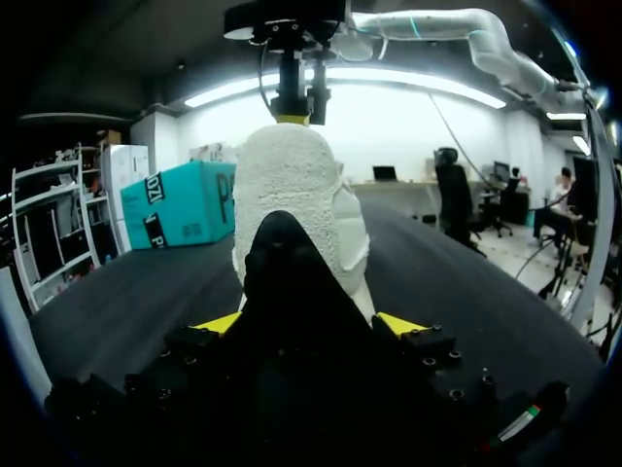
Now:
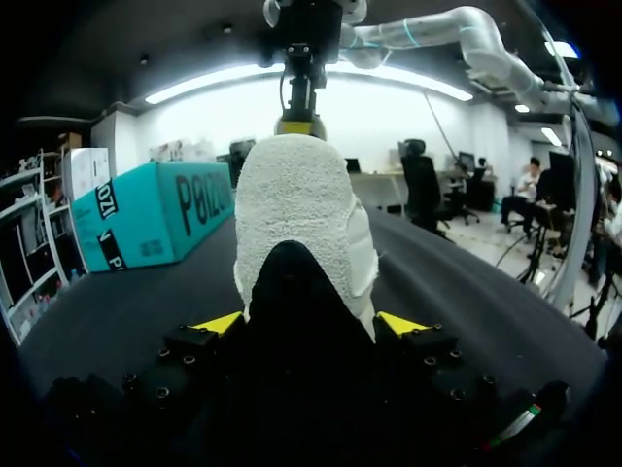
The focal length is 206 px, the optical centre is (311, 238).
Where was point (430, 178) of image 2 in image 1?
[461, 187]
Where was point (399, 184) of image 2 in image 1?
[434, 193]
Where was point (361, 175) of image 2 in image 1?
[397, 183]
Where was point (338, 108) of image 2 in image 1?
[375, 116]
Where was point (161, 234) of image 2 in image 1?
[201, 219]
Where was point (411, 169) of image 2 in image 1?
[444, 178]
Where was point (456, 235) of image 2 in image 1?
[488, 248]
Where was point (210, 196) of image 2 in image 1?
hidden
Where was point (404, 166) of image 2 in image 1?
[438, 175]
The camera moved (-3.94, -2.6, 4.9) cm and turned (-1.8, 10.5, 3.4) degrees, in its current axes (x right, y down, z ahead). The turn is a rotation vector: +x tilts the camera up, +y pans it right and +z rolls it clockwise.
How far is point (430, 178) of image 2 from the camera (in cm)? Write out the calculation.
Same point in image 1: (461, 187)
Lens distortion: too large to triangulate
Estimated depth ≈ 158.4 cm
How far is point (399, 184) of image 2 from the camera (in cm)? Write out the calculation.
Same point in image 1: (434, 193)
Lens distortion: too large to triangulate
Estimated depth ≈ 283.7 cm
